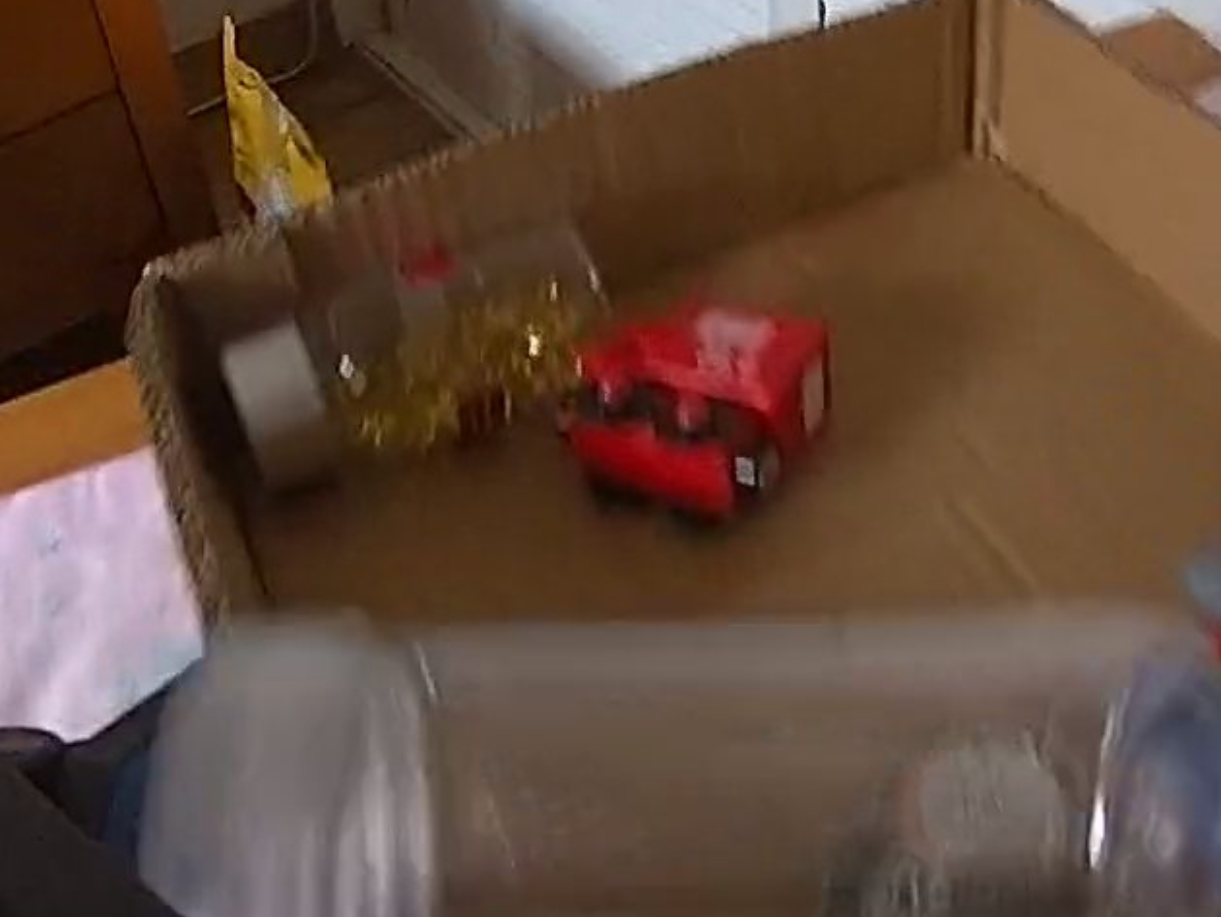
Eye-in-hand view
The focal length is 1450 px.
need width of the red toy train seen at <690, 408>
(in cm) Roughly 6.0 centimetres.
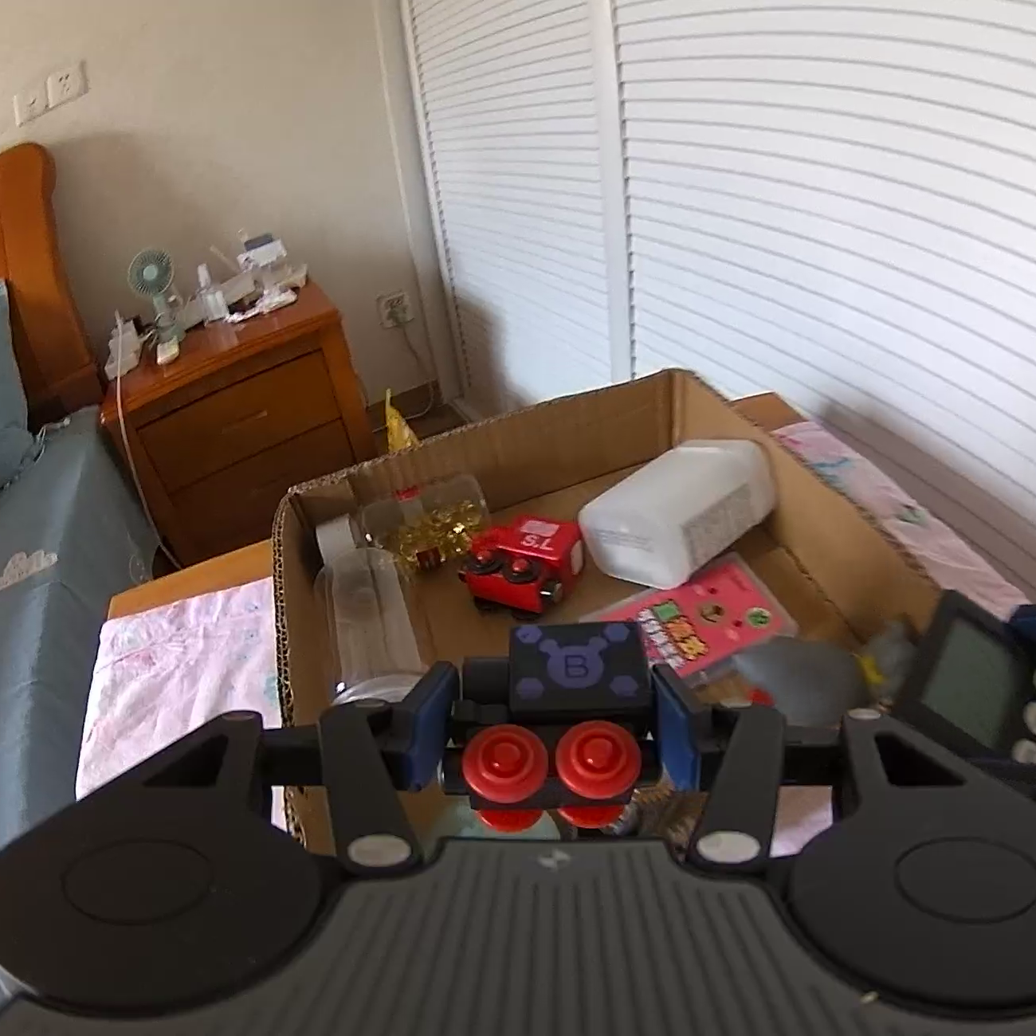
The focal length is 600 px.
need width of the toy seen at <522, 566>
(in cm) Roughly 5.7 centimetres.
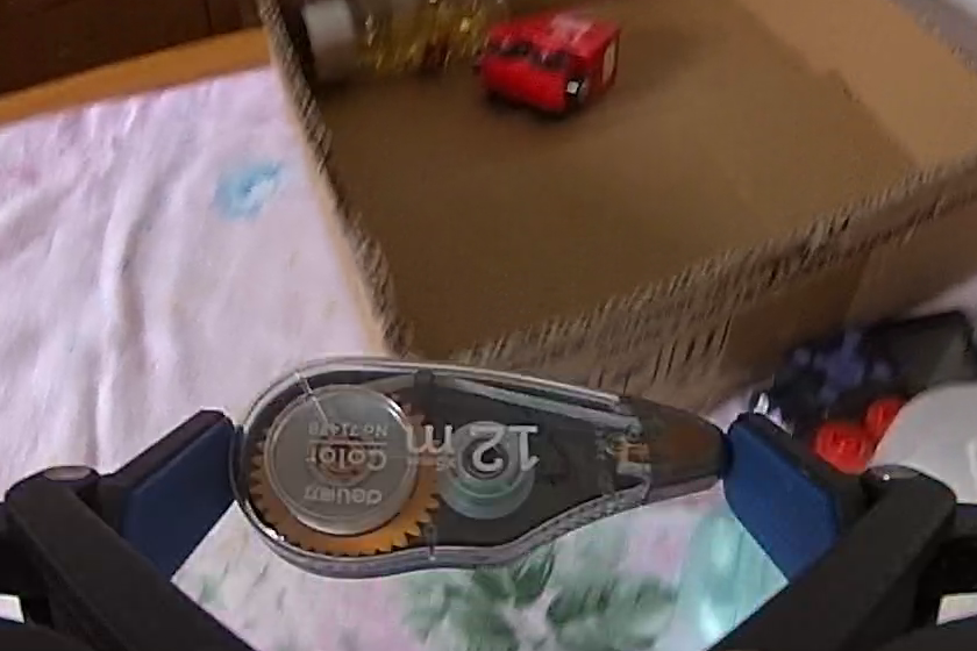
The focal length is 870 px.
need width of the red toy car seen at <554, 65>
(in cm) Roughly 6.2 centimetres.
